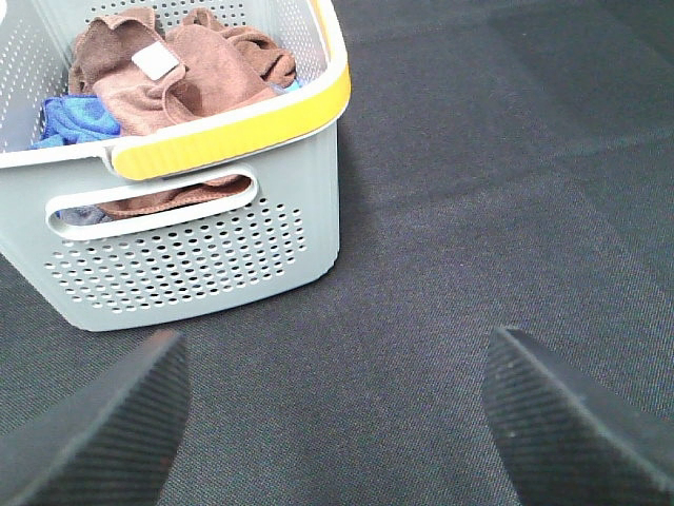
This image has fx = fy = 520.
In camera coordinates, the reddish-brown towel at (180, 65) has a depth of 48.8 cm.
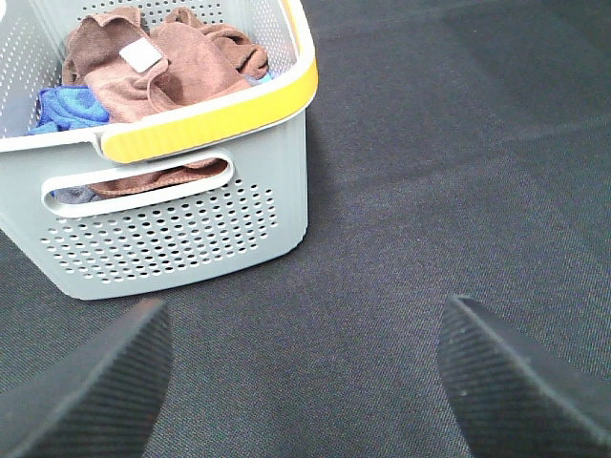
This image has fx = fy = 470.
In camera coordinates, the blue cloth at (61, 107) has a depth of 47.1 cm.
